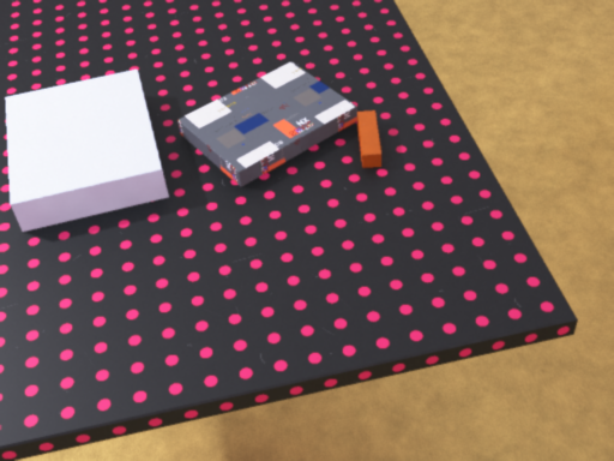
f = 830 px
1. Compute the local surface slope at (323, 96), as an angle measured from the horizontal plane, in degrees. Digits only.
0
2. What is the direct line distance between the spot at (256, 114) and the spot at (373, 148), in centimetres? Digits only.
17.2
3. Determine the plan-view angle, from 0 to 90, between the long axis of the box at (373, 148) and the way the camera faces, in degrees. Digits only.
2
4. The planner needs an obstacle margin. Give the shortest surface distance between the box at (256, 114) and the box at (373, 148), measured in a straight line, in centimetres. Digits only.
0.5
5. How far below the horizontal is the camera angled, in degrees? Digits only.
46
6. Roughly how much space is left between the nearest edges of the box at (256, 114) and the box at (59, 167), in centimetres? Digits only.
3.6
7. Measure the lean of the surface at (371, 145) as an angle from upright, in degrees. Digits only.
90
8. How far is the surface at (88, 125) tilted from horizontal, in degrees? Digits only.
0
